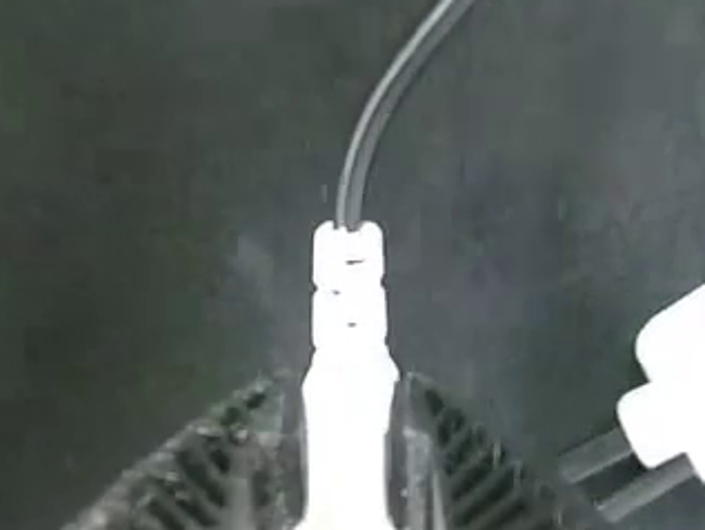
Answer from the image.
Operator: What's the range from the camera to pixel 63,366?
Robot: Pixel 63,366 sits about 17.6 cm away.
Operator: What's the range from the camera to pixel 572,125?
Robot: Pixel 572,125 sits about 15.8 cm away.
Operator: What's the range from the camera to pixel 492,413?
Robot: Pixel 492,413 sits about 17.1 cm away.
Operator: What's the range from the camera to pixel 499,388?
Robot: Pixel 499,388 sits about 17.0 cm away.
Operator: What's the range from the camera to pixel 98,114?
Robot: Pixel 98,114 sits about 16.4 cm away.
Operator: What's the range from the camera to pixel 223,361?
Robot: Pixel 223,361 sits about 17.3 cm away.
